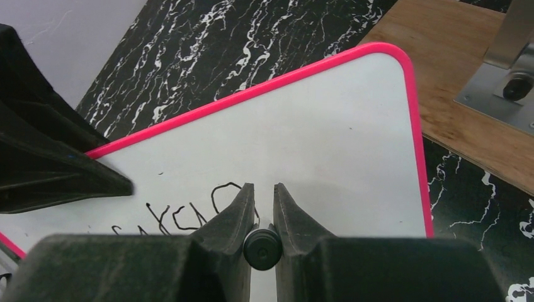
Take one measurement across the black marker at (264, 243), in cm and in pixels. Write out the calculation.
Real size ≈ 1.6 cm
Endpoints: (250, 265), (274, 230)
Apparent size = √((274 − 250)² + (265 − 230)²) = 42 px
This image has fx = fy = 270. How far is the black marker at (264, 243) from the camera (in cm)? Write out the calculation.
Depth = focal length × real size ÷ apparent size = 270 × 1.6 ÷ 42 = 10.3 cm
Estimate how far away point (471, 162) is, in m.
0.339
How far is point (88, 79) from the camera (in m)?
0.693
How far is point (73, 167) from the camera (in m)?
0.178
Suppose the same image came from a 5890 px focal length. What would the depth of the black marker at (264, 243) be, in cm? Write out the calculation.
Depth = focal length × real size ÷ apparent size = 5890 × 1.6 ÷ 42 = 224.4 cm
